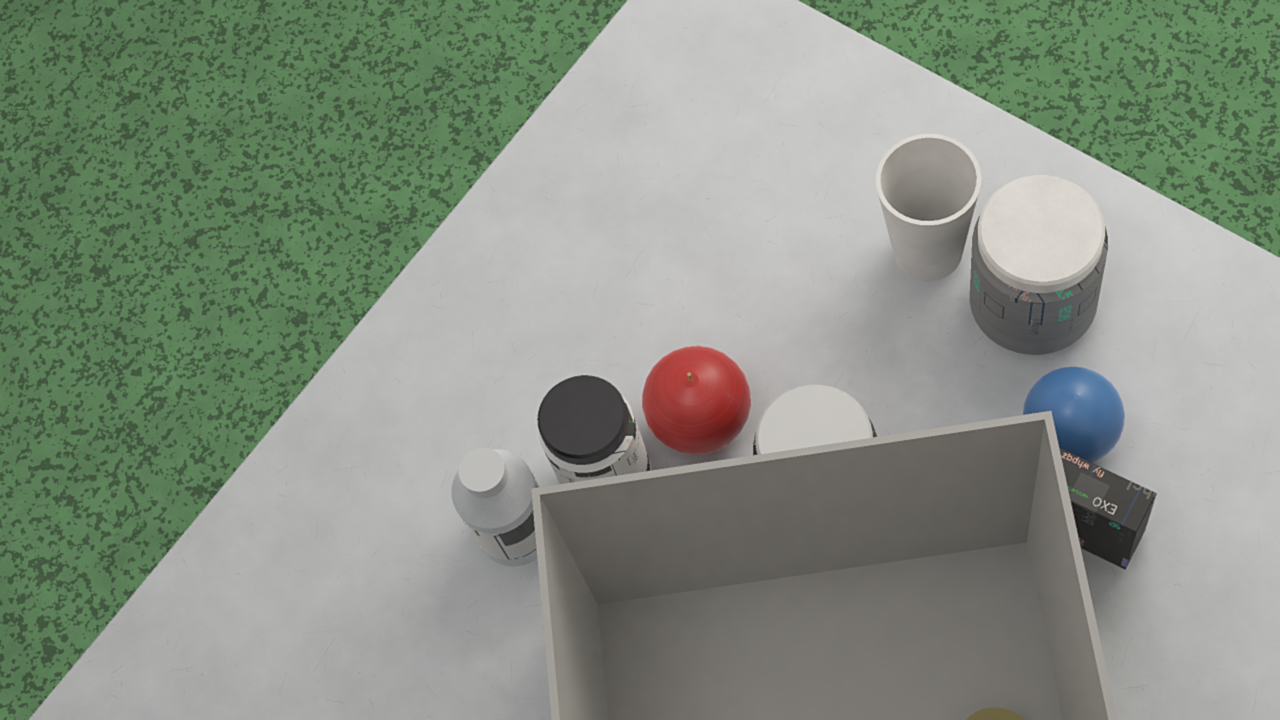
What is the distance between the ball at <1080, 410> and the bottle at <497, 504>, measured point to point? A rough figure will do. ~0.4 m
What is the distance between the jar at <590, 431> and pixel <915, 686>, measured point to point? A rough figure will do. ~0.3 m
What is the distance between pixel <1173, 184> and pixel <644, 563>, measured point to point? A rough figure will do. ~1.0 m
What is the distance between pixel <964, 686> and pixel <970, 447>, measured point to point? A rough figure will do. ~0.2 m
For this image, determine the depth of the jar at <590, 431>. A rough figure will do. ~1.2 m
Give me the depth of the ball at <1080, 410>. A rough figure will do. ~1.3 m
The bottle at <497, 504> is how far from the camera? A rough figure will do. ~1.3 m
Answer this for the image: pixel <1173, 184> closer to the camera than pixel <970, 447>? no
